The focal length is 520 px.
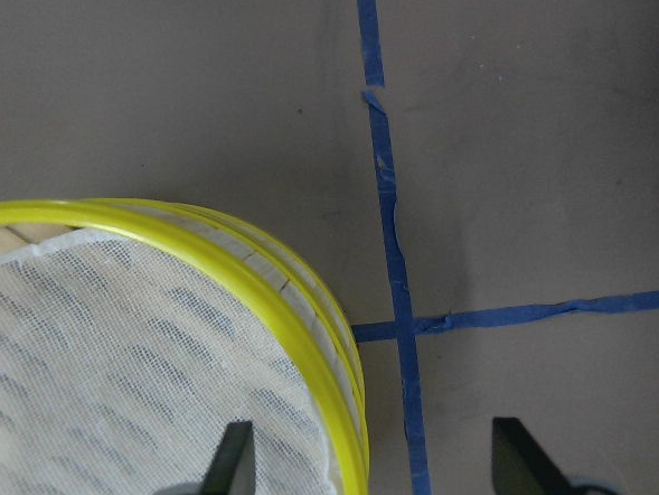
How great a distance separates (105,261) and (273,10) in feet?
0.55

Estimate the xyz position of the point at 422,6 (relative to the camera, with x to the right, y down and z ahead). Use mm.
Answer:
(50, -129, 279)

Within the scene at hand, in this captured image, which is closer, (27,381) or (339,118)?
(27,381)

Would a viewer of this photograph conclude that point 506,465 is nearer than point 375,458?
Yes

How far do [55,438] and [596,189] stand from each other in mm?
286

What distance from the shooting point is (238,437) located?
14.0cm

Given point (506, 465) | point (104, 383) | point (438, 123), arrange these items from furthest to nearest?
point (438, 123)
point (104, 383)
point (506, 465)

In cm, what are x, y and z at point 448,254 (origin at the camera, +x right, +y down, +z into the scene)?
(6.5, 0.4, 28.5)

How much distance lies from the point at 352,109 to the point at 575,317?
6.54 inches

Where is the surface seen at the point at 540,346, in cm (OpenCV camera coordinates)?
(11.6, 5.4, 28.4)

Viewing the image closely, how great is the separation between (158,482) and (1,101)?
0.753 ft

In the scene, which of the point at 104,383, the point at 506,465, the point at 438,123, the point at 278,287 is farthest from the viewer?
the point at 438,123

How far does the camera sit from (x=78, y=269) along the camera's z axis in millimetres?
202

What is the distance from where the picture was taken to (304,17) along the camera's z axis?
0.28 m

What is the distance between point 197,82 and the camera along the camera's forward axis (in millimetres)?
289

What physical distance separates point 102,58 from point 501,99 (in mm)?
221

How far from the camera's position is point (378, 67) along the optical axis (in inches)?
11.12

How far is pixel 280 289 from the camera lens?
184 millimetres

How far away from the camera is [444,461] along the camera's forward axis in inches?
11.44

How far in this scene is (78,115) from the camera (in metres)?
0.29

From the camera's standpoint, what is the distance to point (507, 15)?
27.7 centimetres

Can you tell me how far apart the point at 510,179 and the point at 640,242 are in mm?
77

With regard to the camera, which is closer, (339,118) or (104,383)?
(104,383)
